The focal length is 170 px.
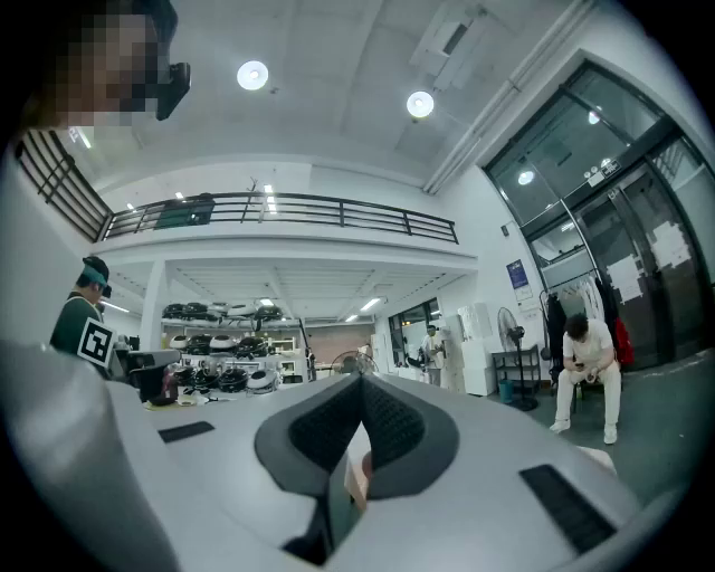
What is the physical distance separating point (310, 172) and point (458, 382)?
19.142 ft

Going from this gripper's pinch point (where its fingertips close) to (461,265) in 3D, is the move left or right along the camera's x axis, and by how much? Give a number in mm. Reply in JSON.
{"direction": "right", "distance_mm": 2083}

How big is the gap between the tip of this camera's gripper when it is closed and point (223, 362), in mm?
2410

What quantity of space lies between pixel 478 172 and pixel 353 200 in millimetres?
3110

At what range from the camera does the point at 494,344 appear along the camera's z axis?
2762mm

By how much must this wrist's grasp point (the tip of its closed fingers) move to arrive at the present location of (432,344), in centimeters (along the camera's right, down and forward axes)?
(161.3, 116.0, 345.7)

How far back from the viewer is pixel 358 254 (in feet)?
8.19

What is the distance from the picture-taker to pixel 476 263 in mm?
3390

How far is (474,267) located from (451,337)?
1.65 m

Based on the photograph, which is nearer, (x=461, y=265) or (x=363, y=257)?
(x=363, y=257)

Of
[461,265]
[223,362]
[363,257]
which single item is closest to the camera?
[223,362]

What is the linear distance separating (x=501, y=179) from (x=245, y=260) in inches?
211.94

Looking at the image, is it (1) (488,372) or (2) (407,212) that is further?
(2) (407,212)

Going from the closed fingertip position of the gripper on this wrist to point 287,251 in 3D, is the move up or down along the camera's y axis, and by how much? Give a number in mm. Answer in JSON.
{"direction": "up", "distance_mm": 591}

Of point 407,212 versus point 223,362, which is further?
point 407,212

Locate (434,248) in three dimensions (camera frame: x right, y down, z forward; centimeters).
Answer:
(132.3, -77.9, 290.9)

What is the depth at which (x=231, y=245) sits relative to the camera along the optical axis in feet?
6.42

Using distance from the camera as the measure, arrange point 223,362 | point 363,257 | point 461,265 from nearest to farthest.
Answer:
point 223,362, point 363,257, point 461,265

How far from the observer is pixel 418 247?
2.83 metres

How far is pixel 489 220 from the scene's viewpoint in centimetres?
298.5

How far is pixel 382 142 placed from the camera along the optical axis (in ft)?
12.18

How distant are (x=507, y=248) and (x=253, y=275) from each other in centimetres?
508.4

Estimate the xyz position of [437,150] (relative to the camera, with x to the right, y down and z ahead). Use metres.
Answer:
(2.231, -4.165, 3.890)

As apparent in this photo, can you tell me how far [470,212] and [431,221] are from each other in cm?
99.2

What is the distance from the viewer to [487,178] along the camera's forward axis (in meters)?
2.97

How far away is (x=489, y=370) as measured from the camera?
256.4cm

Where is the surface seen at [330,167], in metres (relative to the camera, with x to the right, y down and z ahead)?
(-0.776, -3.041, 3.559)
